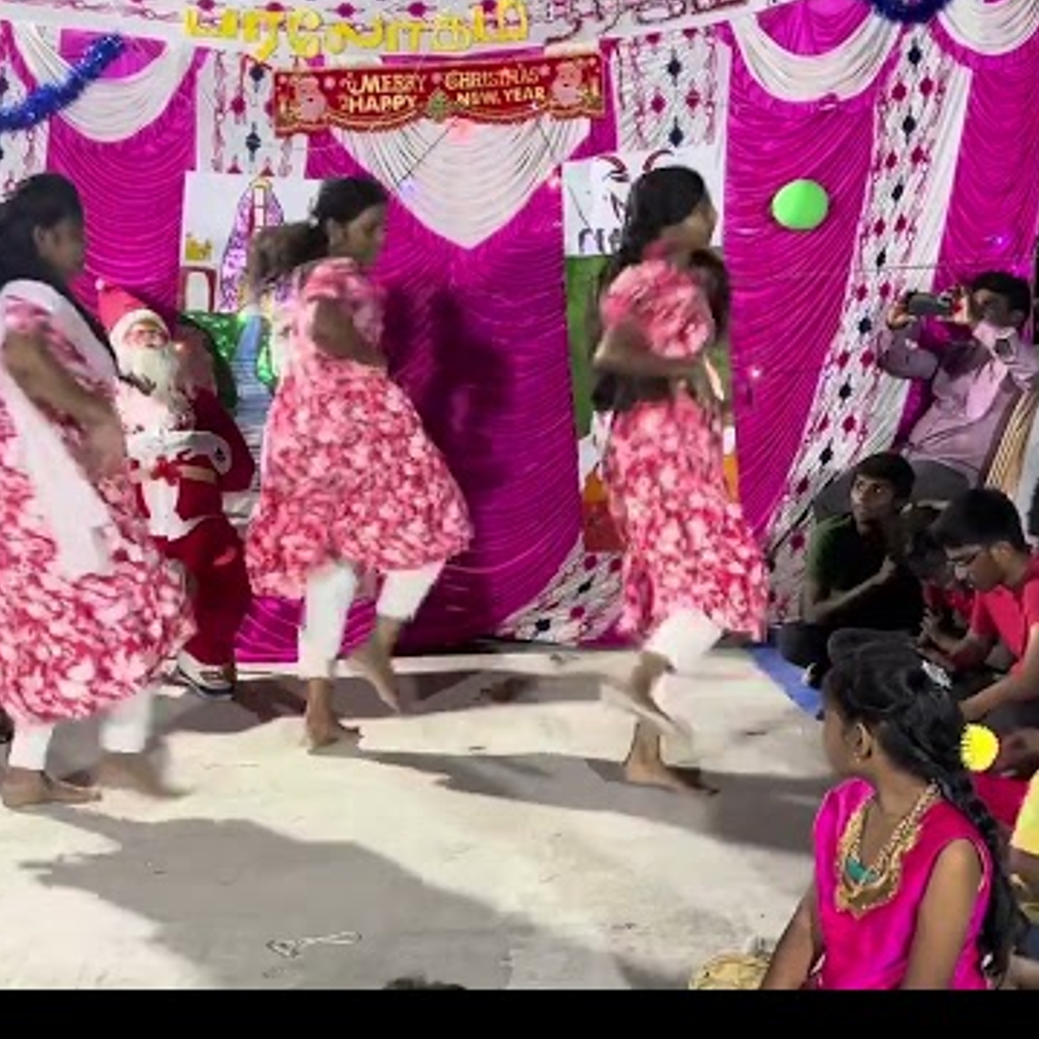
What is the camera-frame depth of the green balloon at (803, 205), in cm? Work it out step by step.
Opposite edges: (768, 205), (831, 205)
Physical span parallel to the image plane ≈ 17.9 cm
Span in pixels = 831 − 768 = 63 px
Focal length ≈ 1480 px
Depth = focal length × physical span ÷ span in pixels = 1480 × 17.9 ÷ 63 = 420.5 cm
